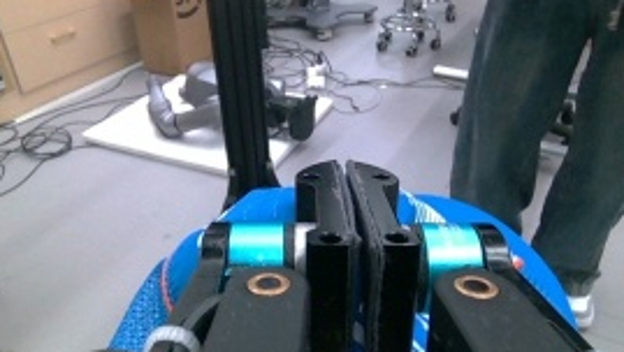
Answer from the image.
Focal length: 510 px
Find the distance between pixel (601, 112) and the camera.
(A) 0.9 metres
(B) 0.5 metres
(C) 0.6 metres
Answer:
A
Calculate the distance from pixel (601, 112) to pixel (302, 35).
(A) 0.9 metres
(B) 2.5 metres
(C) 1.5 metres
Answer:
B
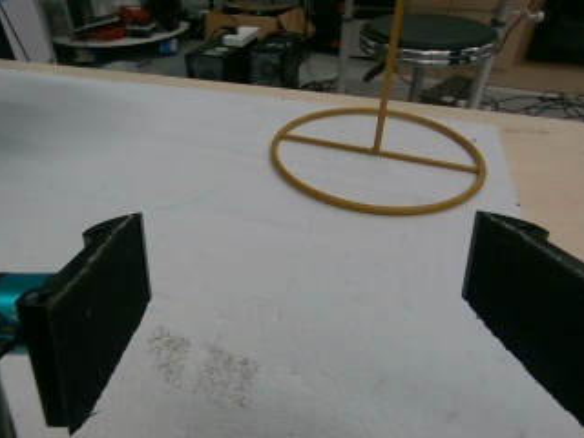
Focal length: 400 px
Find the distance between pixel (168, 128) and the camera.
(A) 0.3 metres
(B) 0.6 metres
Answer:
A
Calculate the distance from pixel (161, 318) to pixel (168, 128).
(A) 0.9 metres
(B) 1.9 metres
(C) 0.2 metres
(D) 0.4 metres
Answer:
C
